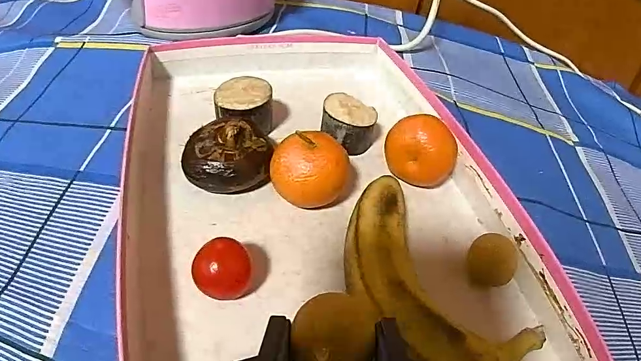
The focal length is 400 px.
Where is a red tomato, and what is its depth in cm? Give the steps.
Pixel: (221, 269)
Opposite edges: (216, 238), (228, 300)
Span in pixels = √((228 - 216)² + (300 - 238)²) = 63 px
Real span ≈ 2.5 cm
Distance = focal length · real span / span in pixels = 400 · 2.5 / 63 = 15.9 cm
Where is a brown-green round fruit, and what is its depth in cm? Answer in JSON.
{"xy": [332, 346], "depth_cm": 10.7}
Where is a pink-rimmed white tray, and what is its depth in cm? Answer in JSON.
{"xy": [471, 166], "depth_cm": 22.5}
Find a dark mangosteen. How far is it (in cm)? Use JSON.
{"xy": [226, 156], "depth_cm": 19.3}
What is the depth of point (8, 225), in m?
0.174
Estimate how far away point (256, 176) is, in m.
0.202
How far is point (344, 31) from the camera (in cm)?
38.0
